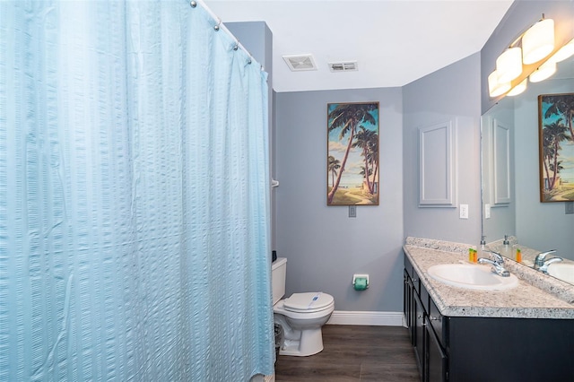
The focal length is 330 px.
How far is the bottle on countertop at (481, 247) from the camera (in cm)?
240.6
